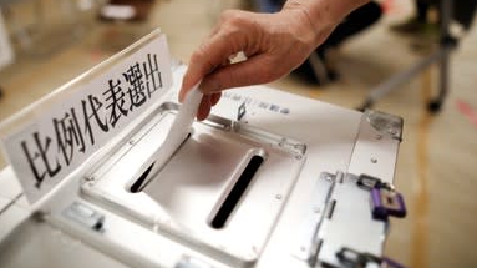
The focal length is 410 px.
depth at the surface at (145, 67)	528 millimeters
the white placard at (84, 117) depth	456 millimeters
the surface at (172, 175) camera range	507 millimeters
